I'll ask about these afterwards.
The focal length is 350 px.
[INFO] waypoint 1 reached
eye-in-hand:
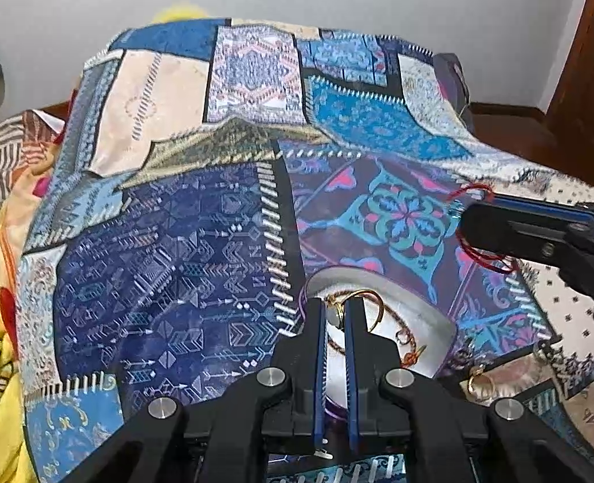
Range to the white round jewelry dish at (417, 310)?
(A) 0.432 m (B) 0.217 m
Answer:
B
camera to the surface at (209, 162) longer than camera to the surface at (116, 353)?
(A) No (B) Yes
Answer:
B
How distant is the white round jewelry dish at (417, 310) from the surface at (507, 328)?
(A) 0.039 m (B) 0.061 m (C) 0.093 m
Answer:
C
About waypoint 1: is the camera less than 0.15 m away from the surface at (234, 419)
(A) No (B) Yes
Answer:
B
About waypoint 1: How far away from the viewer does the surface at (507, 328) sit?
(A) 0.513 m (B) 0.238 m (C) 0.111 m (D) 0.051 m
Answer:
B
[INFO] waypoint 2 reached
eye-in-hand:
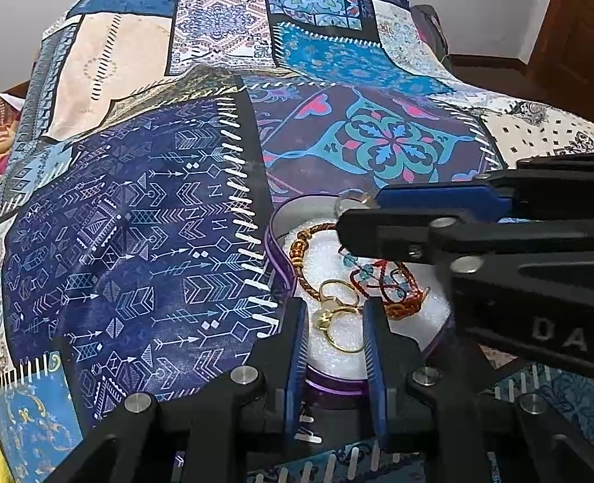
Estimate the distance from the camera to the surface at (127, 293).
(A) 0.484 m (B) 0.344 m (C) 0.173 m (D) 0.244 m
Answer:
C
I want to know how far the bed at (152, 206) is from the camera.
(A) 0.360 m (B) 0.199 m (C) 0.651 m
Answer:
B
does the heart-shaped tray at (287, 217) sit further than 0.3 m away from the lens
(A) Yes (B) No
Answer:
B
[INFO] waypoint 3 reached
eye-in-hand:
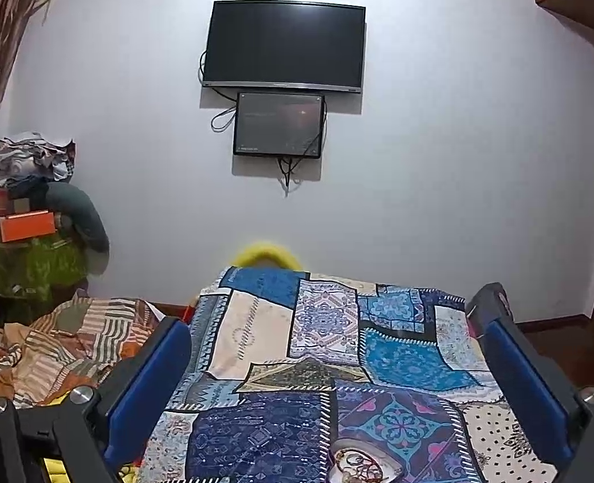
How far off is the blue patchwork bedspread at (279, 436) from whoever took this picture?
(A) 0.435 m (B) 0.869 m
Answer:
A
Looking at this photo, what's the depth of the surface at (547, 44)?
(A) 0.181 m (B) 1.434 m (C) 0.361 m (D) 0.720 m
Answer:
B
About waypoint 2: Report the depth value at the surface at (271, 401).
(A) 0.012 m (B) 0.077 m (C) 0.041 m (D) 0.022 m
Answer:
B
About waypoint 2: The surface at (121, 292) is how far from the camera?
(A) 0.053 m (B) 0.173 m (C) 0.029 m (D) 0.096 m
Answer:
B
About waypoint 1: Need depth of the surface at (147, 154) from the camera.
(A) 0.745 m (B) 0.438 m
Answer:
B
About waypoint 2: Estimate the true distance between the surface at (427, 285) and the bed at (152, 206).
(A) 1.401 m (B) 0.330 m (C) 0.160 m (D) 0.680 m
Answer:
C
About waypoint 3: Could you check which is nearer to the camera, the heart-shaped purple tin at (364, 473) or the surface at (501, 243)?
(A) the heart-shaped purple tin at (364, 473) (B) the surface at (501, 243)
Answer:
A
